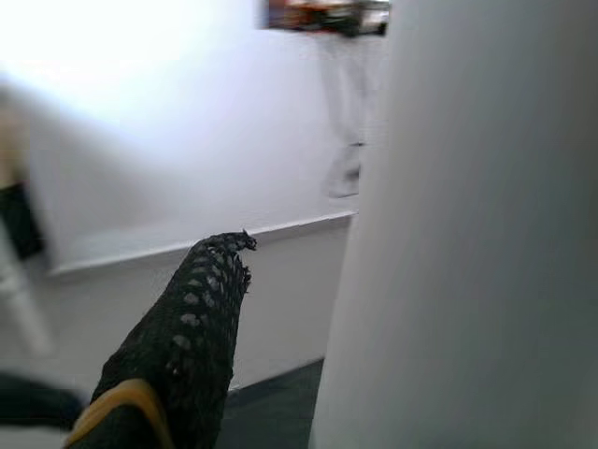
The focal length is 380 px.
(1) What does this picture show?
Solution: A blurry indoor view with a dark, speckled gripper finger with a yellowish band at its base, a large pale surface filling the right side, and a white wall and grey floor behind.
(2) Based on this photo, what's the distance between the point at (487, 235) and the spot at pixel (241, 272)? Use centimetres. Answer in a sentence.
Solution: The distance is about 6cm.
